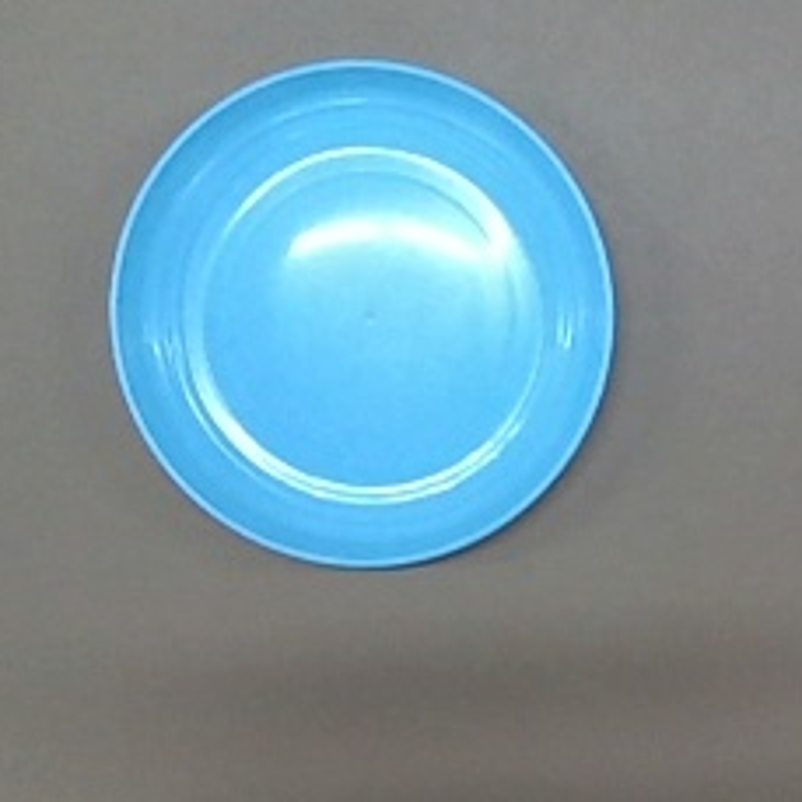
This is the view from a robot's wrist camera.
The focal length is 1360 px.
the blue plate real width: 19.7 centimetres
